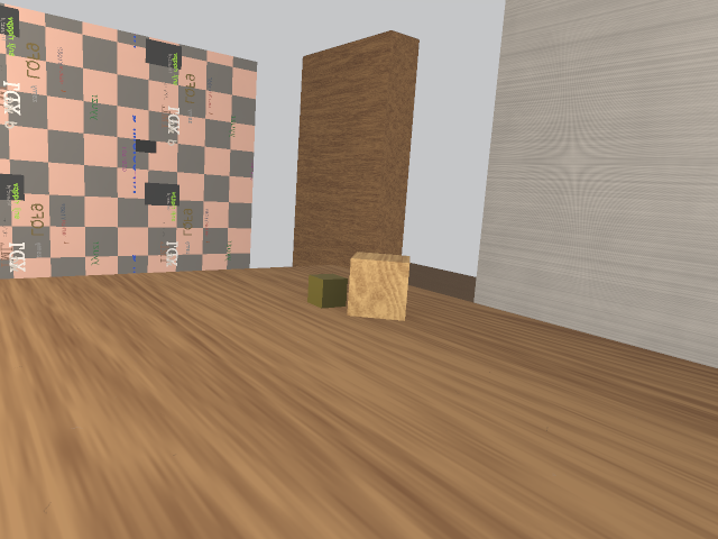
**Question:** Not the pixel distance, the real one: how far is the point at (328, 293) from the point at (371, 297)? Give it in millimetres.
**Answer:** around 48 mm

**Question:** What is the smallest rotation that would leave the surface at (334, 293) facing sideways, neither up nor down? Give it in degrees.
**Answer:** around 0°

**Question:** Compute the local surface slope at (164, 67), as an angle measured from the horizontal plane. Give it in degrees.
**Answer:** around 90°

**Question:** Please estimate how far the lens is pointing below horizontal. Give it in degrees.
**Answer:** around 9°

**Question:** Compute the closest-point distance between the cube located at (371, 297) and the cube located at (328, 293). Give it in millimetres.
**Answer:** around 6 mm

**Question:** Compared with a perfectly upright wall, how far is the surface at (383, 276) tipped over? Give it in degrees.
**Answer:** around 0°

